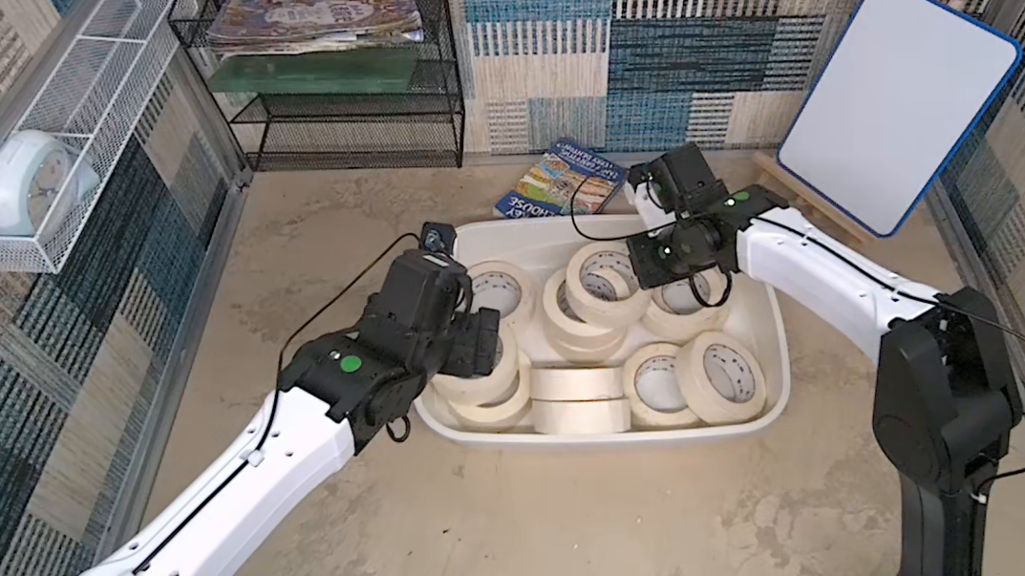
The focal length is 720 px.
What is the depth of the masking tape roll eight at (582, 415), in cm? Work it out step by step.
Actual size ~ 11.7 cm
Edge pixels: (533, 415), (632, 415)
Size in the image = 632 - 533 = 99 px
Distance = focal length * actual size / size in the image = 720 * 11.7 / 99 = 85.1 cm
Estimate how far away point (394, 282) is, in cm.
58.8
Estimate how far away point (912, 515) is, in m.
0.61
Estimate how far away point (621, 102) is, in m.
1.21
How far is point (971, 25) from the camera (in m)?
0.88
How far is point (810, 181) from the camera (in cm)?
107.8
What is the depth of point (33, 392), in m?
0.79
